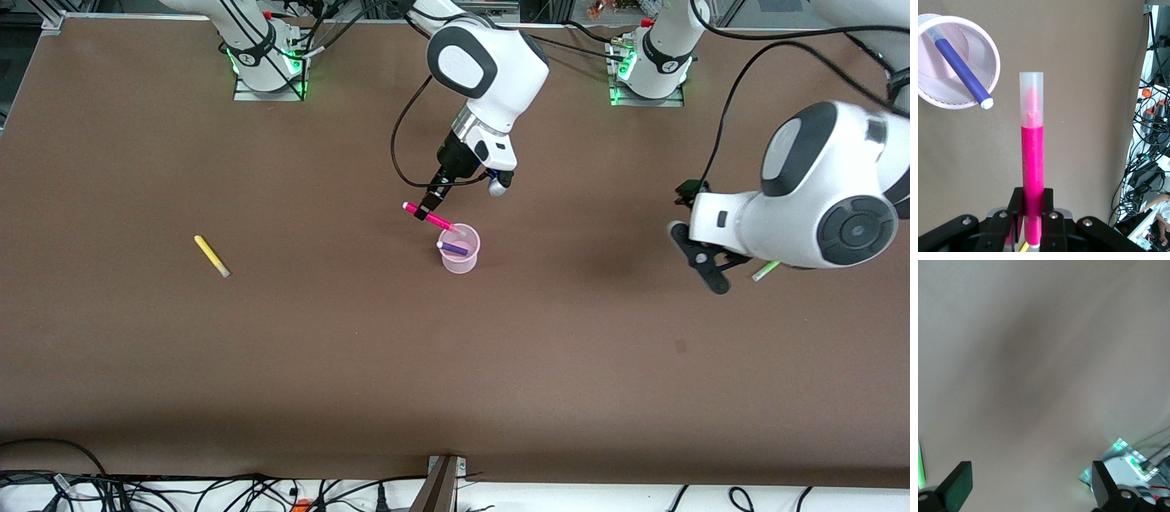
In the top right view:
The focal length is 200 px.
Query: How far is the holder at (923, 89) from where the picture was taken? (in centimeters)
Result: Approximately 20.8 cm.
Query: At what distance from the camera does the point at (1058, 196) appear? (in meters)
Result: Approximately 0.633 m.
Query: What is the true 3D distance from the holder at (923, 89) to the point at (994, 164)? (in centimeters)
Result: Approximately 24.4 cm.
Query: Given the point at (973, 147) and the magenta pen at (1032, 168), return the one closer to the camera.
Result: The magenta pen at (1032, 168).
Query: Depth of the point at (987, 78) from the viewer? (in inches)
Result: Approximately 9.6 in.
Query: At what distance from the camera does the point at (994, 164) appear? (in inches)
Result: Approximately 16.6 in.
